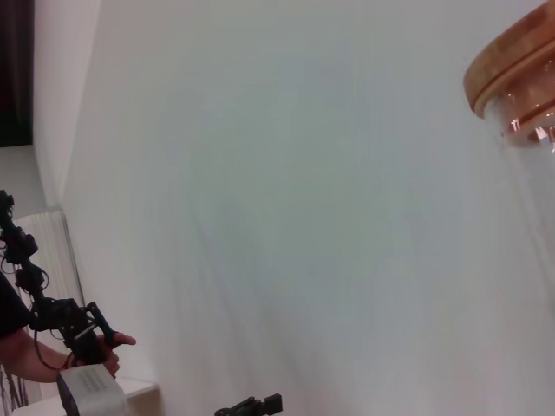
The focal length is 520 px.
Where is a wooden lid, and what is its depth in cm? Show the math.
Pixel: (521, 48)
Edge pixels: (498, 38), (526, 69)
Apparent size = √((526 − 498)² + (69 − 38)²) = 42 px
Physical size ≈ 1.6 cm
Distance = focal length × physical size ÷ apparent size = 520 × 1.6 ÷ 42 = 19.8 cm
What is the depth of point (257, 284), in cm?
95.4
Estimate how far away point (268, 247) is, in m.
0.893
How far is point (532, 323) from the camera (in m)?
0.488
